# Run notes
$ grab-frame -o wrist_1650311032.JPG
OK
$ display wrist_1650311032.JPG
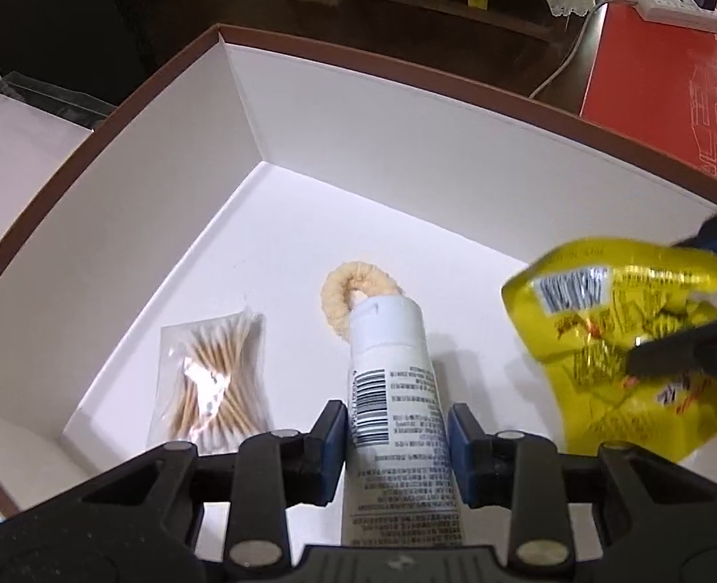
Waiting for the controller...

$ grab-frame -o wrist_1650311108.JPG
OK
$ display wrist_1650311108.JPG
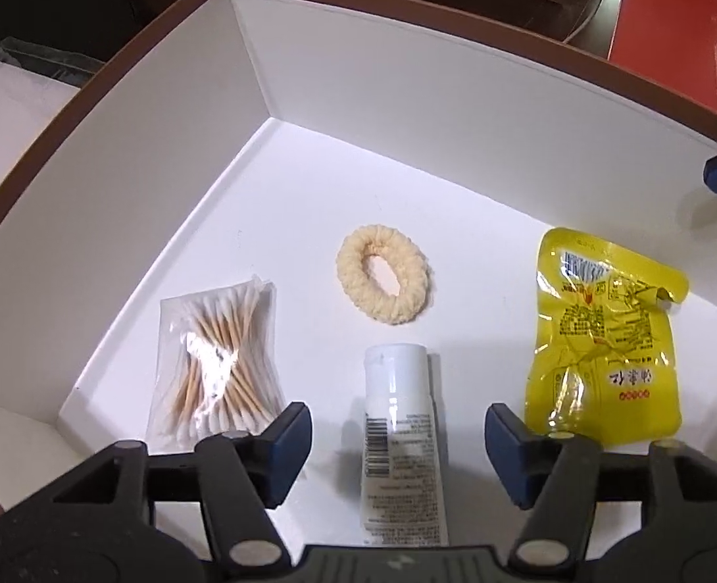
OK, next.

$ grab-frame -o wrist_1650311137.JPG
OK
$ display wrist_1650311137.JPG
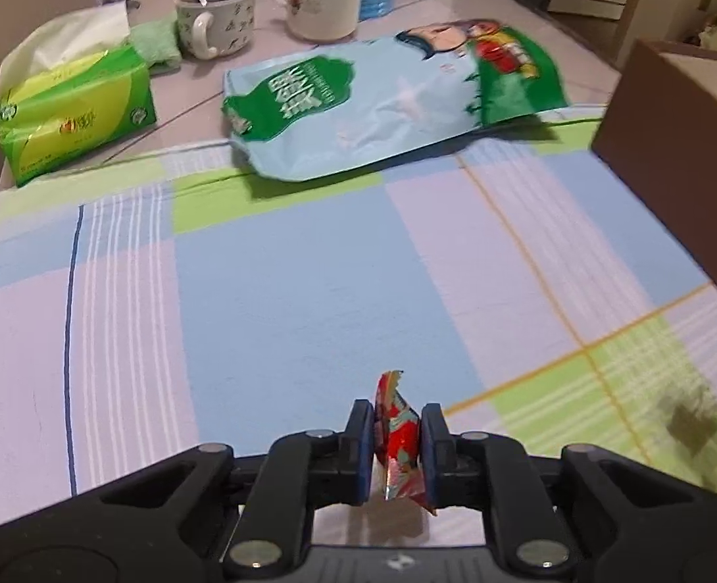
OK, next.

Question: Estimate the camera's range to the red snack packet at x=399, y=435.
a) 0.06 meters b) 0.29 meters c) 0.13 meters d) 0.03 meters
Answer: c) 0.13 meters

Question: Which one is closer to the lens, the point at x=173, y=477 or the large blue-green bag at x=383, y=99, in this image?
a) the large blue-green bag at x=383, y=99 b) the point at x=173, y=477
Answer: b) the point at x=173, y=477

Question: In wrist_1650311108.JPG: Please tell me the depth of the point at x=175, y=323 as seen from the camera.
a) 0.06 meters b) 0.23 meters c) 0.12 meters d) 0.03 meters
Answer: b) 0.23 meters

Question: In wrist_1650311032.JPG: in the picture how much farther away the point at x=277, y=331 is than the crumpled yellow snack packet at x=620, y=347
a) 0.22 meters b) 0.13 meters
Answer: b) 0.13 meters

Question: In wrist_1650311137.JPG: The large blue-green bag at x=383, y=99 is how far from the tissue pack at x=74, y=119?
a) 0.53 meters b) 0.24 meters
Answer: b) 0.24 meters

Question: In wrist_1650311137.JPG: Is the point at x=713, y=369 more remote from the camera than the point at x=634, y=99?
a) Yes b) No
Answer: b) No

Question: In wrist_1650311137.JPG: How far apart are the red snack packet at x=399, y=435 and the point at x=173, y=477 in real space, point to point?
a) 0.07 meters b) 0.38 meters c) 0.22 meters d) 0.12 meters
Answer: a) 0.07 meters

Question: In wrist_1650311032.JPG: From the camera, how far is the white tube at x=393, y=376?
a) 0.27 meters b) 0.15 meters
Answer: b) 0.15 meters

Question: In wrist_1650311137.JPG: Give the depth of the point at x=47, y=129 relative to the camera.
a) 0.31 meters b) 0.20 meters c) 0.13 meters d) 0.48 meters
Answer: a) 0.31 meters

